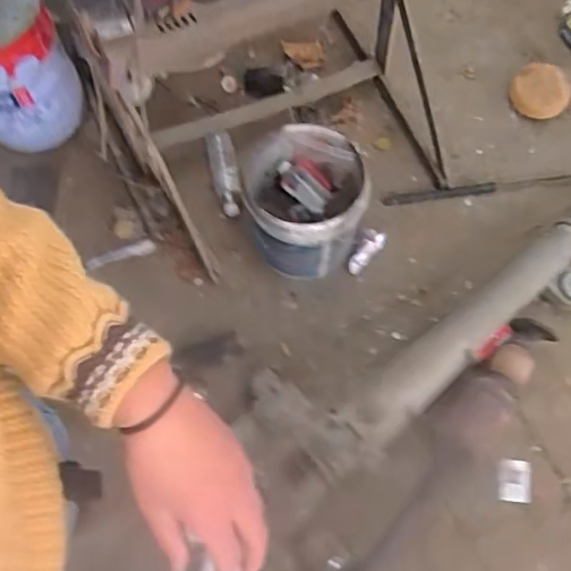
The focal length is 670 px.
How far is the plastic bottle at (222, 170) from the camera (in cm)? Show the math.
Edge pixels: (217, 133), (232, 218)
True span ~ 21.1 cm
Span in pixels = sqrt((232 - 217)**2 + (218 - 133)**2) = 86 px
Depth = focal length * true span / span in pixels = 670 * 21.1 / 86 = 164.4 cm
